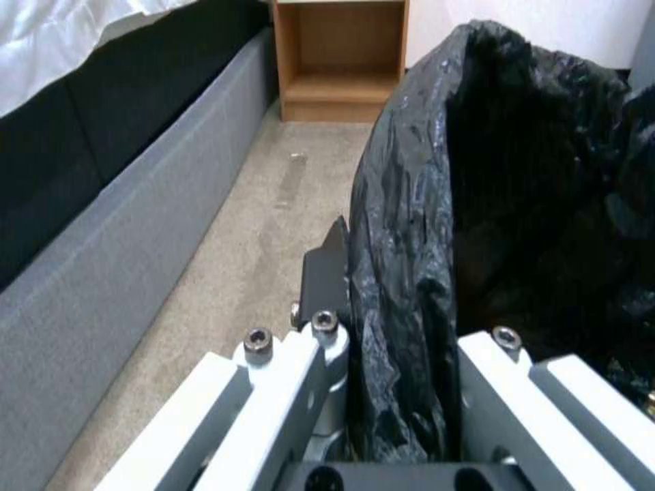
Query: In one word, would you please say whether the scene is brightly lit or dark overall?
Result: Bright
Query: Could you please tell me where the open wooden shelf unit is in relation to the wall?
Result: The open wooden shelf unit is standing next to the white wall.
Query: camera-to-black bag @ (531, 177) minus camera-to-point at (366, 219)? Report lengths in m. A rough figure will do.
Result: 0.07
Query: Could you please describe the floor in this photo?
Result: The floor is covered in what looks like beige carpet.
